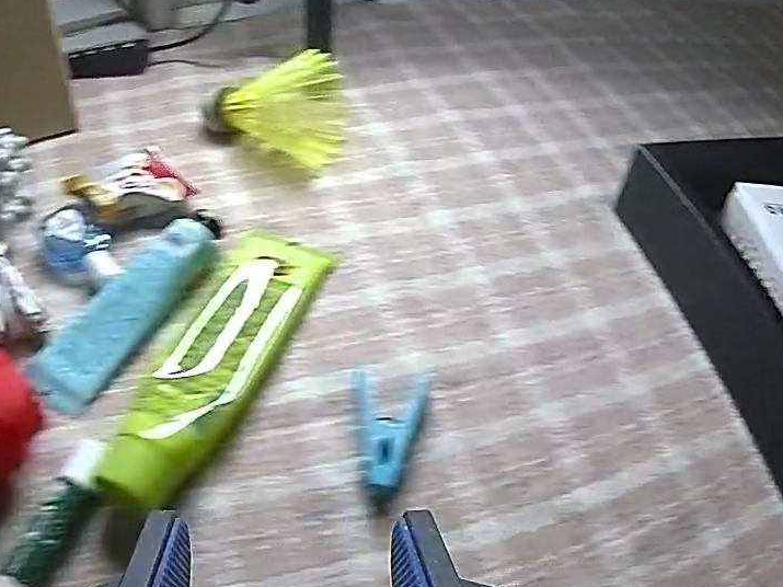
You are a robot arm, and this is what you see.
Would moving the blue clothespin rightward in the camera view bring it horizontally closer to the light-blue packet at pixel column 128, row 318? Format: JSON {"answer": "no"}
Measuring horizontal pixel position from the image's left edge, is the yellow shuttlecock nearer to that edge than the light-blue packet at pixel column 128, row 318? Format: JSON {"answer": "no"}
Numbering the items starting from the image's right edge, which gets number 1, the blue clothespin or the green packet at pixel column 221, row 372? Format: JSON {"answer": "the blue clothespin"}
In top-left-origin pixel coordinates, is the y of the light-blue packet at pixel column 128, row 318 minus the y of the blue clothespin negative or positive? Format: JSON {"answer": "negative"}
